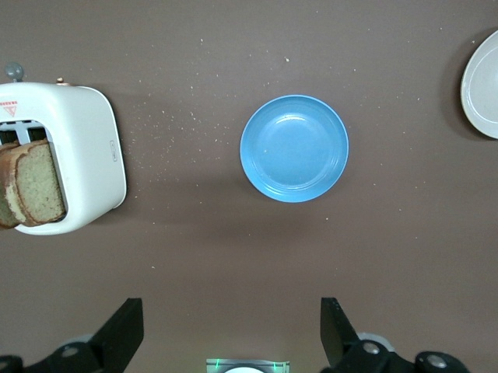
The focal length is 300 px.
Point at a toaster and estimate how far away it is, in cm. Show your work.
Position in the image: (70, 116)
Edge pixels: (49, 84), (75, 229)
Apparent size = √((75 − 49)² + (229 − 84)²) = 147 px
Real size ≈ 21.2 cm
Distance from the camera = focal length × real size / apparent size = 300 × 21.2 / 147 = 43.3 cm
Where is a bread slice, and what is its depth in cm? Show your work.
Position in the image: (28, 175)
Edge pixels: (20, 146), (40, 224)
Apparent size = √((40 − 20)² + (224 − 146)²) = 81 px
Real size ≈ 10.4 cm
Distance from the camera = focal length × real size / apparent size = 300 × 10.4 / 81 = 38.5 cm
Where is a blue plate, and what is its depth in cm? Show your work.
Position in the image: (294, 145)
Edge pixels: (256, 187), (333, 110)
Apparent size = √((333 − 256)² + (187 − 110)²) = 109 px
Real size ≈ 19.7 cm
Distance from the camera = focal length × real size / apparent size = 300 × 19.7 / 109 = 54.2 cm
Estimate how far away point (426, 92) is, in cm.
54.7
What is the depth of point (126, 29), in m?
0.53
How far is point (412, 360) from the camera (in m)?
0.66
